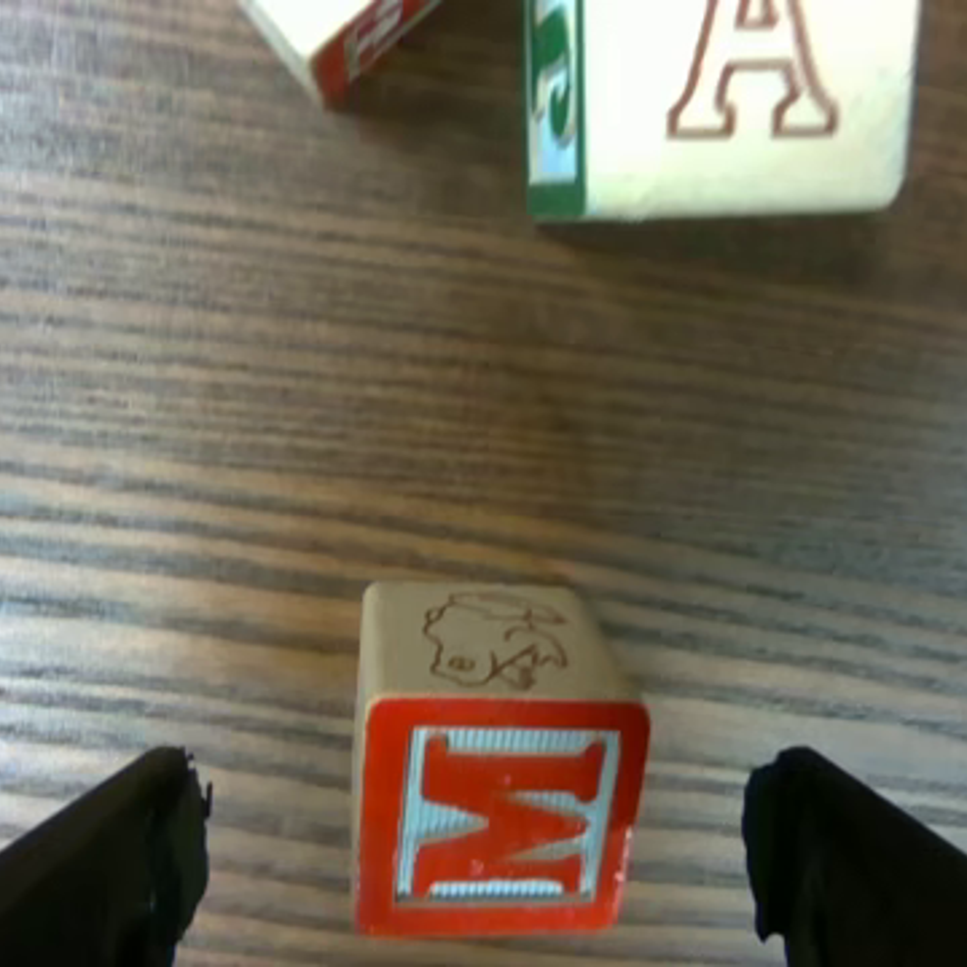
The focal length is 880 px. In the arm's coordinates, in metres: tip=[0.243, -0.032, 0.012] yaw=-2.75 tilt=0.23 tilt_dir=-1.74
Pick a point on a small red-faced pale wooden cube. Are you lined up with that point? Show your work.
Small red-faced pale wooden cube: pixel (503, 723)
Spot straight below the gripper: (481, 794)
Error right in the picture ~ 0.001 m
Error up in the picture ~ 0.011 m
Picture right, in the arm's axes = (cos(yaw), sin(yaw)) = (cos(-2.75), sin(-2.75)) = (-0.924, -0.382)
Picture up, in the arm's axes = (-sin(yaw), cos(yaw)) = (0.382, -0.924)
Move = error right * picture right + error up * picture up = 0.001 * (-0.924, -0.382) + 0.011 * (0.382, -0.924) = (0.003, -0.011) m
New position = tip + move = (0.243, -0.032) + (0.003, -0.011) = (0.246, -0.043) m
Distance to move = sqrt(0.003**2 + (-0.011)**2) = 0.011 m
Lined up (within 0.02 m)? 0.011 < 0.02, so yes
